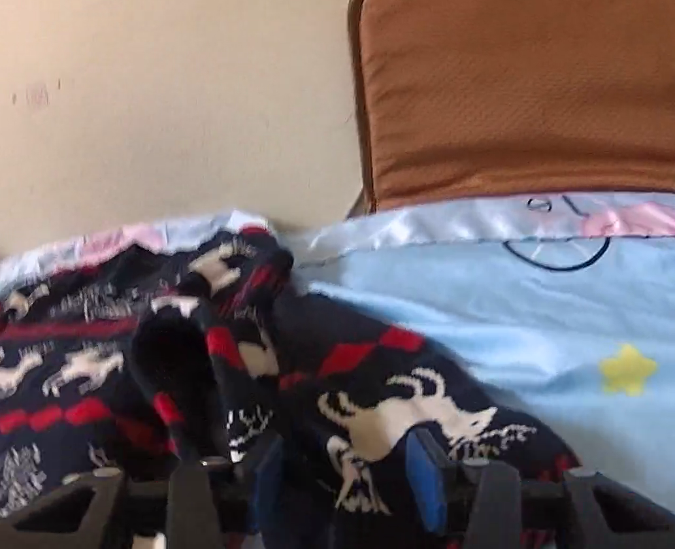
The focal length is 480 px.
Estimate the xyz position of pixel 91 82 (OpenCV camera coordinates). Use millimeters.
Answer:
(-254, -207, 435)

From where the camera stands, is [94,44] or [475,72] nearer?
[475,72]

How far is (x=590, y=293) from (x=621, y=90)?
8.52 inches

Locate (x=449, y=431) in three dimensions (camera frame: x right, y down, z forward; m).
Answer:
(0.036, 0.050, 0.147)

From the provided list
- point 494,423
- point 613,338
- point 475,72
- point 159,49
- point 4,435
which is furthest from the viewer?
point 159,49

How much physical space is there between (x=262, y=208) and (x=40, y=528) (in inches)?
16.77

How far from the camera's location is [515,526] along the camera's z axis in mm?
65

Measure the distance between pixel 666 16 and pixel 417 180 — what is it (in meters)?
0.28

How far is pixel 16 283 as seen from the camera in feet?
1.61

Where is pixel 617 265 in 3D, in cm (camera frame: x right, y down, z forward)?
(17.6, -1.0, 27.1)

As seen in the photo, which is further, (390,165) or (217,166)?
(217,166)

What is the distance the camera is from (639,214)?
326mm

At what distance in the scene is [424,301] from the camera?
275 millimetres

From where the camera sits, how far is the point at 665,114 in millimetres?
344

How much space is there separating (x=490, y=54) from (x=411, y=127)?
0.09 m

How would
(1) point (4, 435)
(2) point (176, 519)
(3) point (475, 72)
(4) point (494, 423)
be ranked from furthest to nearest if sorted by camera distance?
(3) point (475, 72) → (1) point (4, 435) → (4) point (494, 423) → (2) point (176, 519)

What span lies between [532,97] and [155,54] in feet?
1.13

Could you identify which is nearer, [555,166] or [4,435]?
[4,435]

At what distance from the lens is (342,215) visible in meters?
0.46

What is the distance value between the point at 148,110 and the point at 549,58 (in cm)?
37.2

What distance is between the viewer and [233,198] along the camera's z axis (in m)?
0.47

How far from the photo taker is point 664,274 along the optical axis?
0.838 ft

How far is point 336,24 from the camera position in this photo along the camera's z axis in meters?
0.38
